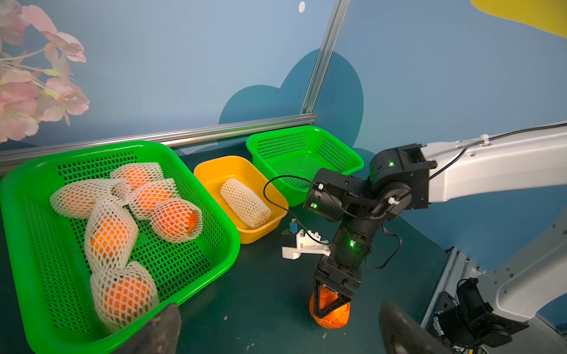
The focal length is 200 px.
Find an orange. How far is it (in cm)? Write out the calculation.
Location: (174, 220)
Endpoints: (160, 207), (188, 235)
Apparent size = sqrt((188 - 160)^2 + (235 - 207)^2) = 40 px
Actual size ≈ 7.5 cm
Depth = focal length * actual size / apparent size = 200 * 7.5 / 40 = 37.5 cm
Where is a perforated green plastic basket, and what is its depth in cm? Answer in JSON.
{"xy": [63, 327], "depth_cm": 24.2}
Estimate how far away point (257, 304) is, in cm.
37.4
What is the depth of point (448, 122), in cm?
54.8
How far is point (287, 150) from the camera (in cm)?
70.4
